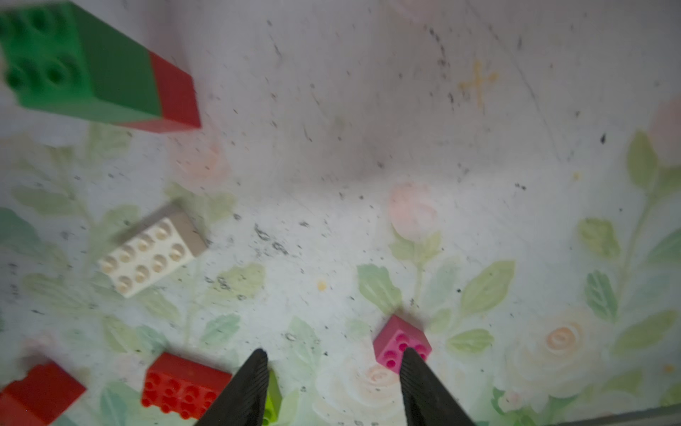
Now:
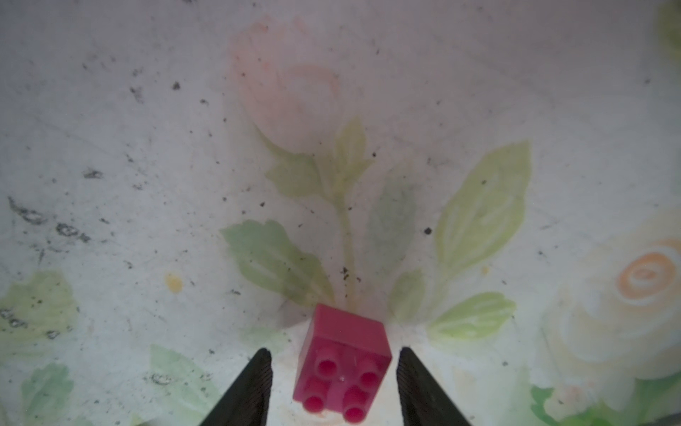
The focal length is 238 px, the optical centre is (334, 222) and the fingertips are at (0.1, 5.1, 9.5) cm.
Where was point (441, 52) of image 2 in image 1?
[484, 214]
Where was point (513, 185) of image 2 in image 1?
[504, 278]
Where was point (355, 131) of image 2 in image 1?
[437, 236]
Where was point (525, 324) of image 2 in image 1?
[496, 350]
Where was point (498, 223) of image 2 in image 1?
[493, 295]
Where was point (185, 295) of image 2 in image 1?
[324, 293]
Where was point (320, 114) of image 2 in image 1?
[423, 225]
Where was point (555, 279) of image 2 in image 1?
[516, 329]
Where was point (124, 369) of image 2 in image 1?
[272, 326]
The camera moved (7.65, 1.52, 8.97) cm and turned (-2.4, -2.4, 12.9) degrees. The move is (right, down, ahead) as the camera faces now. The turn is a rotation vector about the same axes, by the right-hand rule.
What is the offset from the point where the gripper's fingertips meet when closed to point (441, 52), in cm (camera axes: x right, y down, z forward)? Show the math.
Match in image 1: (484, 214)
Lens distortion: small, but non-square pixels can throw off triangulation
Depth: about 8.0 cm
Right of the camera: about 3.6 cm
Down from the camera: about -5.3 cm
From the fingertips = (right, down, depth) - fingertips = (3.6, -5.3, 8.0) - (0.1, 5.1, 9.5) = (3.5, -10.4, -1.5) cm
Between the fingers? no
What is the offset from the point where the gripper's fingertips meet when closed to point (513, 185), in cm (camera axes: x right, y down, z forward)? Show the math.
Match in image 1: (504, 278)
Lens distortion: small, but non-square pixels can throw off triangulation
Depth: about 9.1 cm
Right of the camera = (x - centre x) * depth / focal length = (513 - 334) * 9.1 / 238 = 6.8 cm
Down from the camera = (y - centre y) * depth / focal length = (185 - 222) * 9.1 / 238 = -1.4 cm
From the fingertips = (right, down, depth) - fingertips = (6.8, -1.4, 9.1) - (0.1, 5.1, 9.5) = (6.7, -6.5, -0.4) cm
Between the fingers? no
